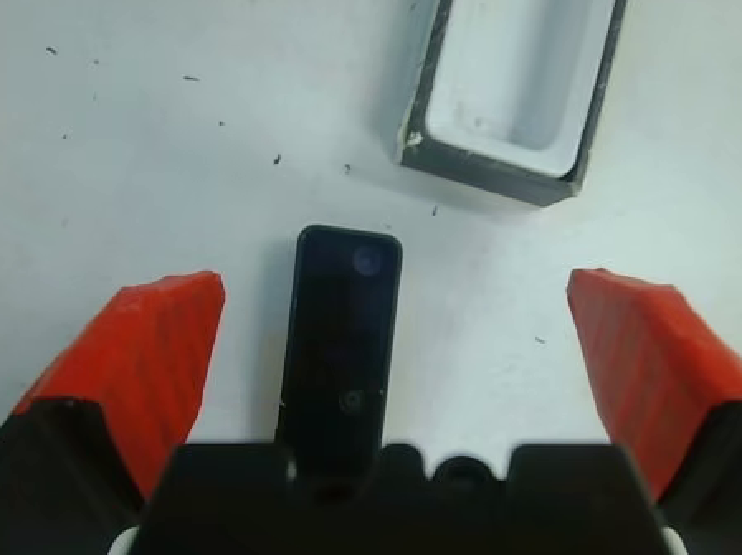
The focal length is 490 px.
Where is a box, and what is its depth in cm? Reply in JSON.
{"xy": [526, 45], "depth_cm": 14.5}
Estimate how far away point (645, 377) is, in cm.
9.0
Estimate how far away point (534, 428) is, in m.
0.153
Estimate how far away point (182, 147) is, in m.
0.134
